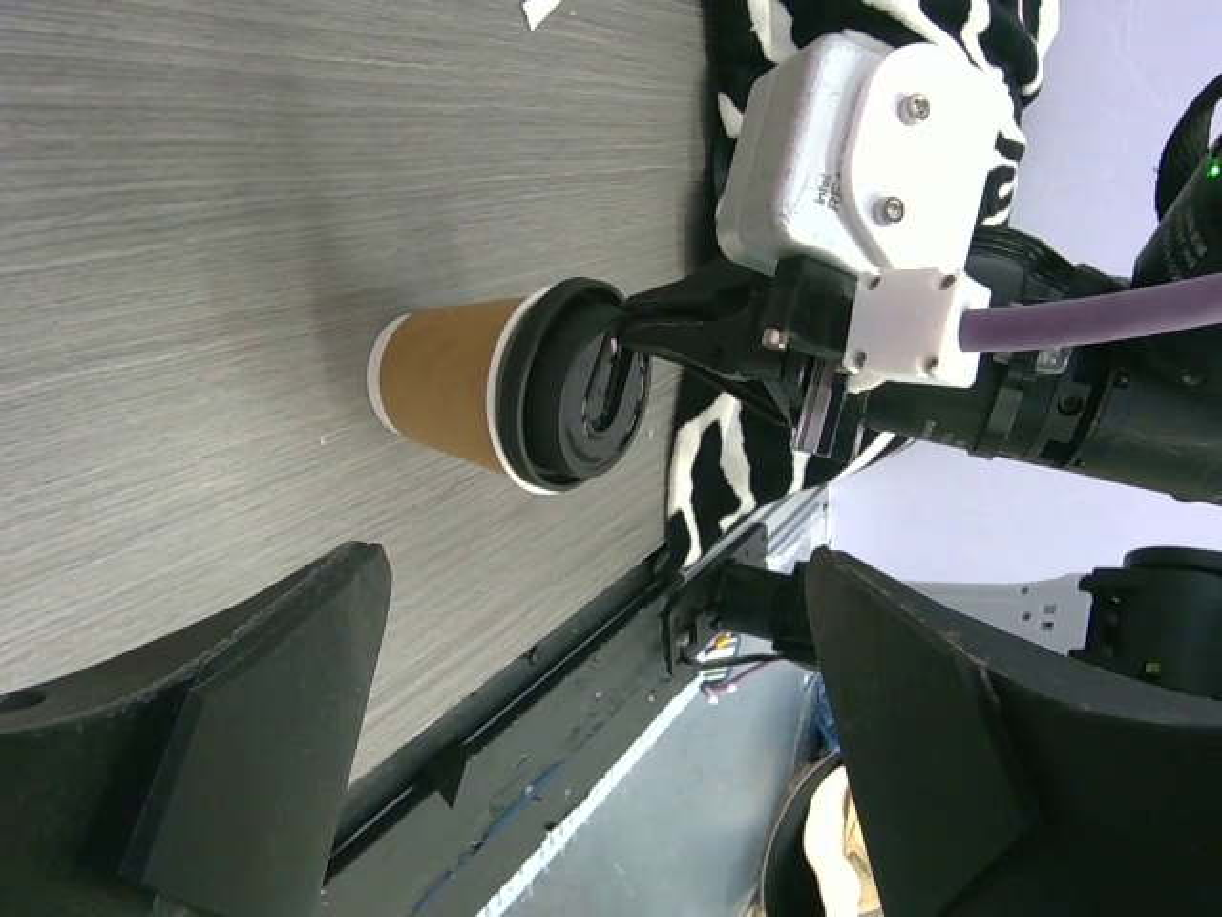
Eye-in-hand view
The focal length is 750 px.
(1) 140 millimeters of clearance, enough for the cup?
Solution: Yep
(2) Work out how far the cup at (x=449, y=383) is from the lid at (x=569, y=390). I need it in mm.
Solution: Approximately 54 millimeters.
